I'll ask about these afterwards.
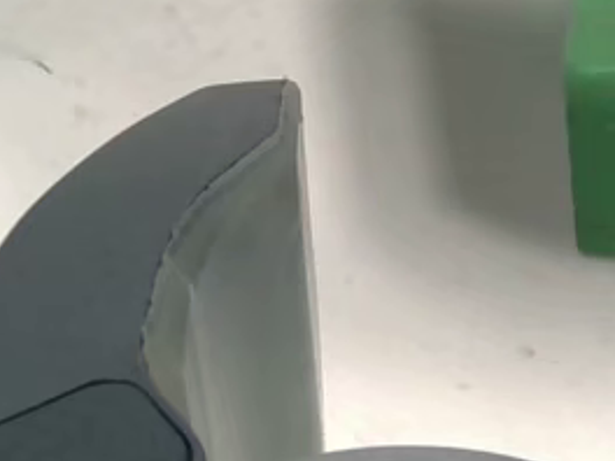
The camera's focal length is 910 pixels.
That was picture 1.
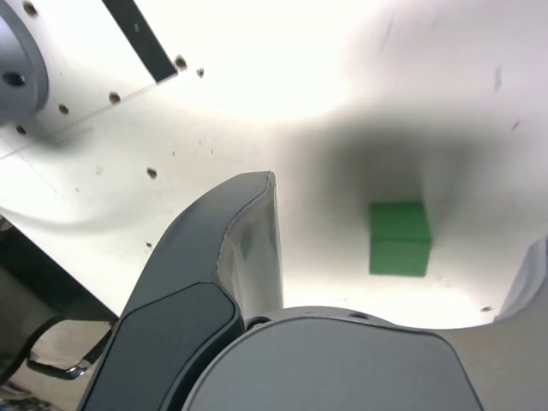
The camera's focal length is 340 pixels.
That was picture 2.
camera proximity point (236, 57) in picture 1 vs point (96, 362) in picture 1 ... point (96, 362) in picture 1
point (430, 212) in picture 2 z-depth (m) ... 0.253
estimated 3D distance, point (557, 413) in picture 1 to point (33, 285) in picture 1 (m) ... 0.201
